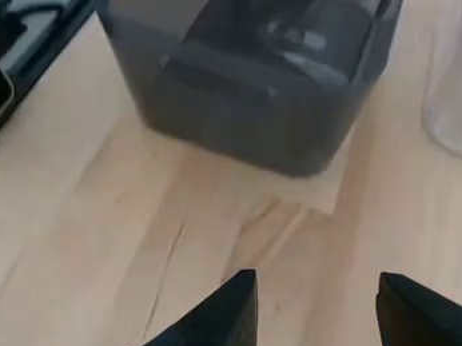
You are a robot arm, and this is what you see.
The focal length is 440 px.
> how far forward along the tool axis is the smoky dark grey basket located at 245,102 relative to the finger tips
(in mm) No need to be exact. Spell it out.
one hundred eleven millimetres
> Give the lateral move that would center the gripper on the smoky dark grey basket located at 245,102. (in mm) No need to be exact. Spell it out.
twenty-eight millimetres left
